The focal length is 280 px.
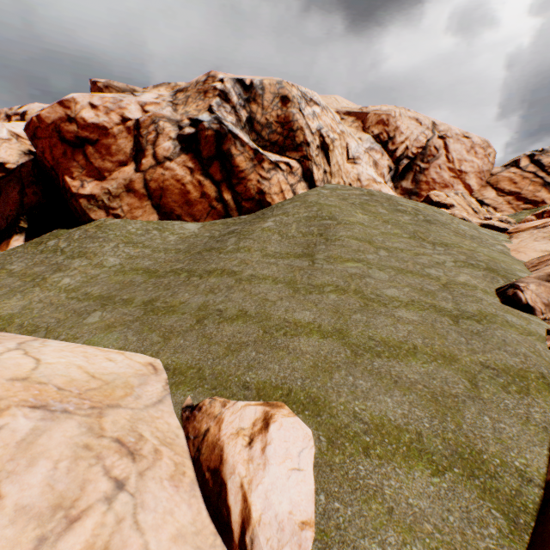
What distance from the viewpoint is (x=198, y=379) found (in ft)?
26.7

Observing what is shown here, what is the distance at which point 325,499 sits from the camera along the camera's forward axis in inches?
191

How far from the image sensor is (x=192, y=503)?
505cm

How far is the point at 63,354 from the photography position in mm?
7461

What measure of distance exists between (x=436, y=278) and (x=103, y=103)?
97.8 feet

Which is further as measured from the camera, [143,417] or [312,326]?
[312,326]

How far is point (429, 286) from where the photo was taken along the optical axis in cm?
1221

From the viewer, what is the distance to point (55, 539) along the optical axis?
149 inches

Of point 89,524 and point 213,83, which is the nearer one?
point 89,524

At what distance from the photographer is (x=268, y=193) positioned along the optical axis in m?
26.6

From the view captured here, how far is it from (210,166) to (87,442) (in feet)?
78.5

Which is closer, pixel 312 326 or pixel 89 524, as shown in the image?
pixel 89 524

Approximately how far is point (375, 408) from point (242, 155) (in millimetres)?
23872

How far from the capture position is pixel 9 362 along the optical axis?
6.40 metres

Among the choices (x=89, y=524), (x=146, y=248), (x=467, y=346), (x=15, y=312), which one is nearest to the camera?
(x=89, y=524)

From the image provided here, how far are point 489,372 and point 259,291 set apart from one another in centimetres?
838

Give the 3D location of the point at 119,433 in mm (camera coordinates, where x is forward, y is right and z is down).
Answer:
(5820, -3301, 3356)

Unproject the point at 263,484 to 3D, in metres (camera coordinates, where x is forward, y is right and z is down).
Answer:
(4.95, -0.21, 3.77)

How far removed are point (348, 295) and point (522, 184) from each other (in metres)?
53.1

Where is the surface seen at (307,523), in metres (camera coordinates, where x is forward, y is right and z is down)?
(4.56, 0.53, 4.12)

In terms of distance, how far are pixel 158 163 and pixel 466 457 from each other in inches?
1061

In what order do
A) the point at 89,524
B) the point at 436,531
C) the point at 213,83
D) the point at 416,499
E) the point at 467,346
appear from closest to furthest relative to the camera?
the point at 89,524
the point at 436,531
the point at 416,499
the point at 467,346
the point at 213,83

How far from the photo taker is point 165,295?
1350cm
